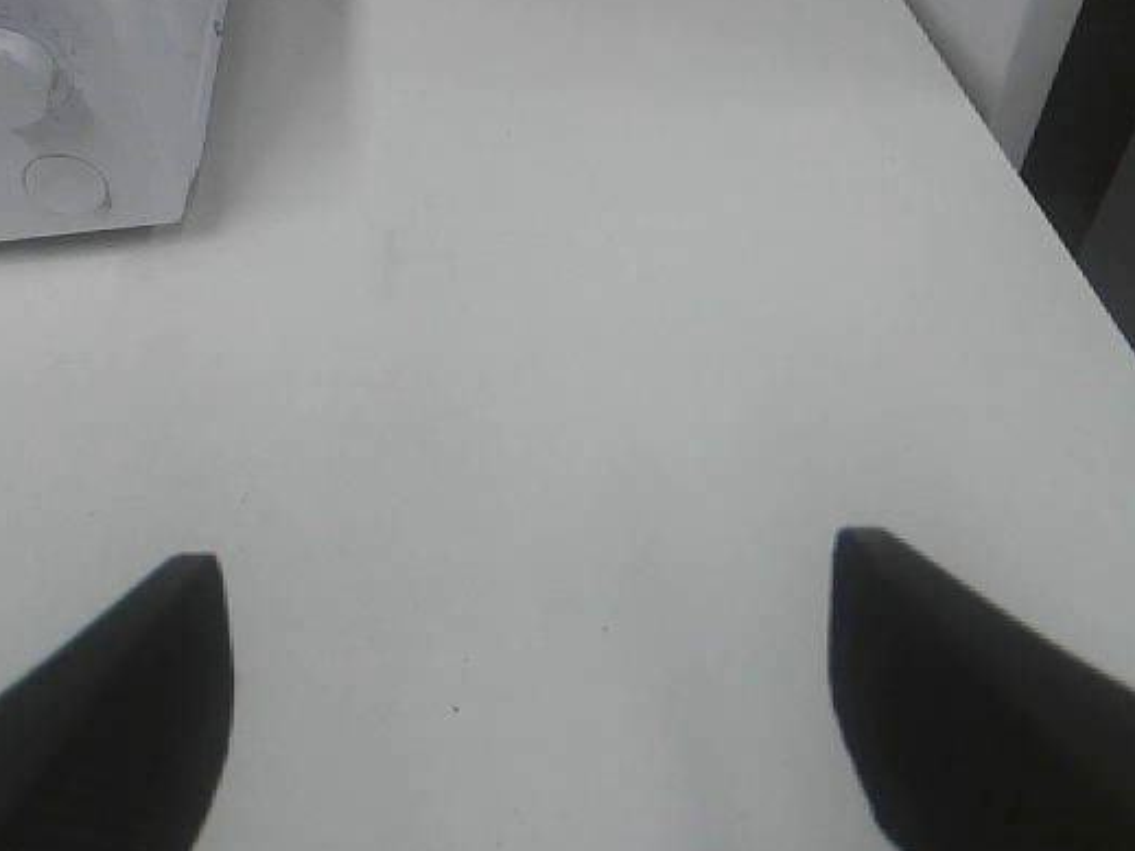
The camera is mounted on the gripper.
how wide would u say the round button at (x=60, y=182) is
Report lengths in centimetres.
Roughly 3.6 cm

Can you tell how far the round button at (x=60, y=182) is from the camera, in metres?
Roughly 0.504 m

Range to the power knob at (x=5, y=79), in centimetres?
Roughly 44.5 cm

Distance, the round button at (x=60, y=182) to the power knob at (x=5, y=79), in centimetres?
Roughly 6.8 cm

